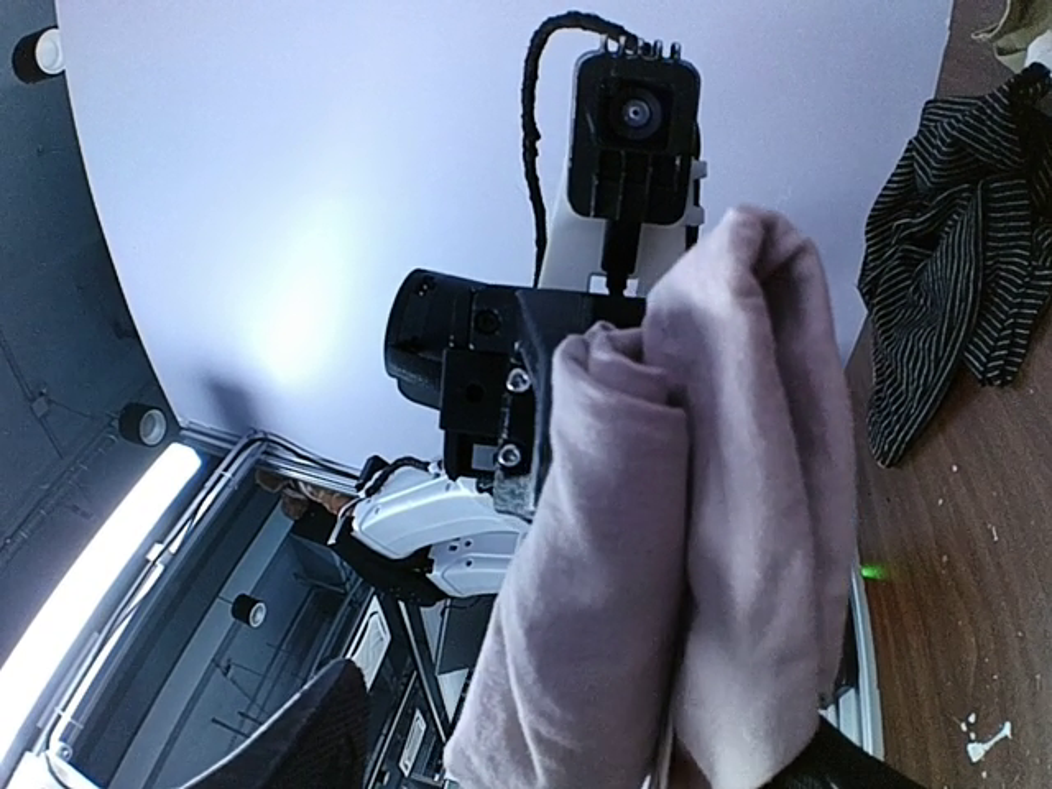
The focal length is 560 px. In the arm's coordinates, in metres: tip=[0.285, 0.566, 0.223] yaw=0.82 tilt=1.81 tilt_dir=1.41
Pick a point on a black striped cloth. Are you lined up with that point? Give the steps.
Black striped cloth: pixel (955, 283)
Spot straight below the gripper: (542, 690)
Offset right in the image ~ 0.219 m
Offset up in the image ~ 0.057 m
Image right, in the arm's axes = (cos(yaw), sin(yaw)) = (cos(0.82), sin(0.82)) = (0.682, 0.731)
Image up, in the arm's axes = (-sin(yaw), cos(yaw)) = (-0.731, 0.682)
Move = offset right * image right + offset up * image up = 0.219 * (0.682, 0.731) + 0.057 * (-0.731, 0.682) = (0.108, 0.199) m
New position = tip + move = (0.285, 0.566) + (0.108, 0.199) = (0.393, 0.765) m
Distance to move = sqrt(0.108**2 + 0.199**2) = 0.226 m
Lined up (within 0.02 m)? 0.226 >= 0.02, so no
